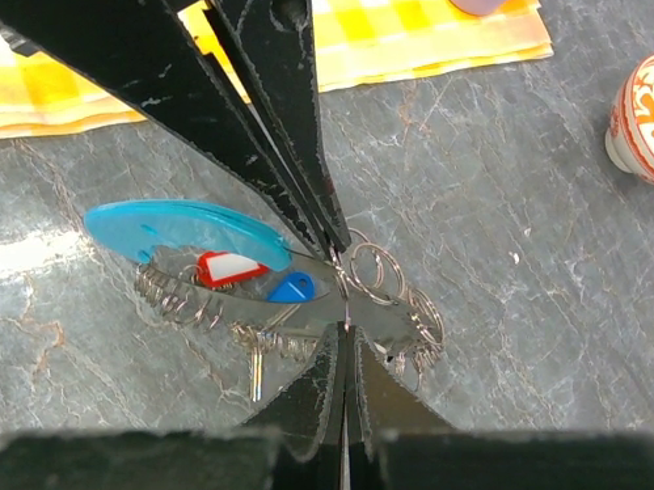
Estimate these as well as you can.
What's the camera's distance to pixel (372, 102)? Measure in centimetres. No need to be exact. Around 38 cm
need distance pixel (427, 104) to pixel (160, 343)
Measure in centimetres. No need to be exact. Around 26 cm
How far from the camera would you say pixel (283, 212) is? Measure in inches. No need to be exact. Around 5 in
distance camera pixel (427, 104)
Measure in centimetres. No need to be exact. Around 39 cm
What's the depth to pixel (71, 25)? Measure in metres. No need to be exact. Around 0.07 m
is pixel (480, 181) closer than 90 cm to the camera Yes
